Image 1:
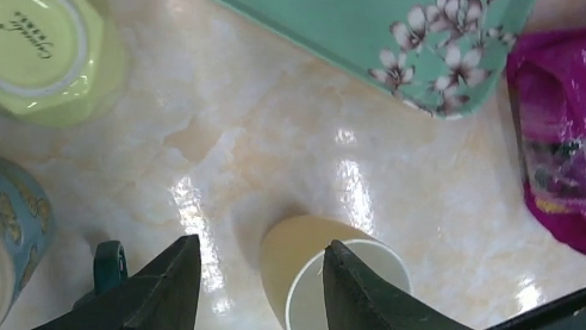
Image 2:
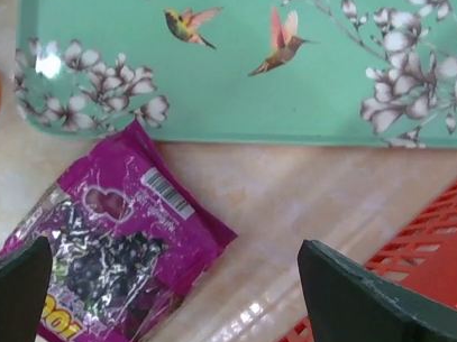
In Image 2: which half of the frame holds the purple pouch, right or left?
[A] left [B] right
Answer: A
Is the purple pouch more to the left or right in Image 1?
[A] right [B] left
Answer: A
